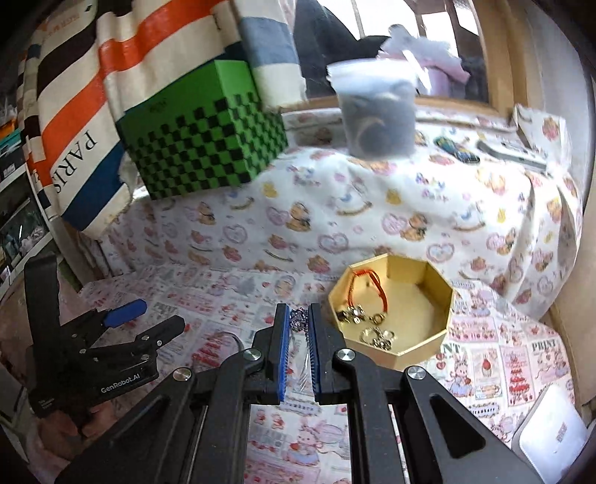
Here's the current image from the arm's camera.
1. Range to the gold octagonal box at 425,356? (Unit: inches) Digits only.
6.5
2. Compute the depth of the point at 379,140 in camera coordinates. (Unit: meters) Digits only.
0.195
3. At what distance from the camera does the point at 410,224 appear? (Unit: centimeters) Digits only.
22.4
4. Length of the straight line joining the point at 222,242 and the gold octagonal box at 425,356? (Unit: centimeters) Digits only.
29.0
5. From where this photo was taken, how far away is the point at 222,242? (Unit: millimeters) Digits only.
319
